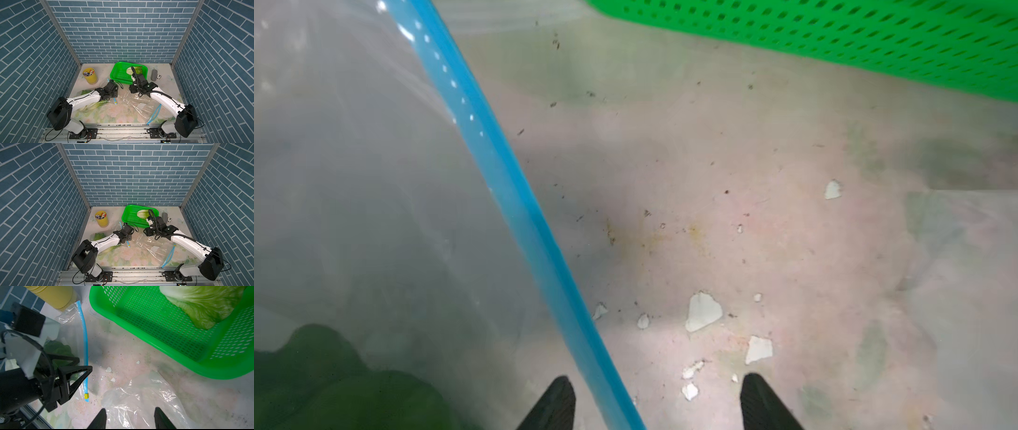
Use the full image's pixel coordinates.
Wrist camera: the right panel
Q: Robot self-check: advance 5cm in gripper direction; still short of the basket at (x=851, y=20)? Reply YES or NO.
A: YES
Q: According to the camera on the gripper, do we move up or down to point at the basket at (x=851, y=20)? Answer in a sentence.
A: For pointing at the basket at (x=851, y=20), the required shift in the wrist image is up.
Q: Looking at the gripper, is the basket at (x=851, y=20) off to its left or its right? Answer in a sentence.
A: Aligning the TCP with the basket at (x=851, y=20) requires a shift to the right.
